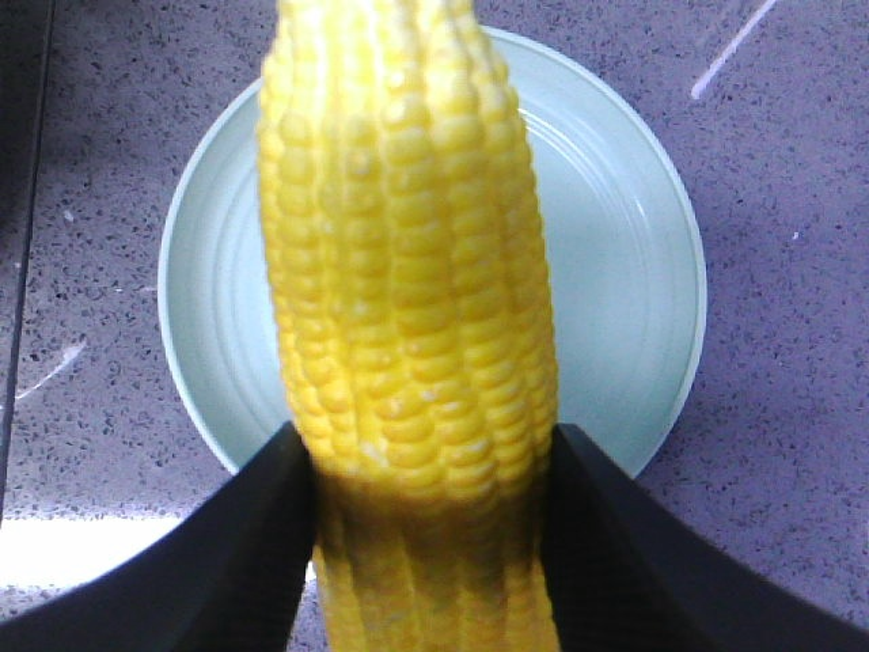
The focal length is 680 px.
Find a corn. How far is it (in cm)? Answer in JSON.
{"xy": [409, 275], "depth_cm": 9.1}
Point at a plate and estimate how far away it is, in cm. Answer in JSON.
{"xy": [622, 237], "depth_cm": 26.4}
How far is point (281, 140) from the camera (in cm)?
9.1
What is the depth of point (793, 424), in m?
0.275
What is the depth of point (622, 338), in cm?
26.1
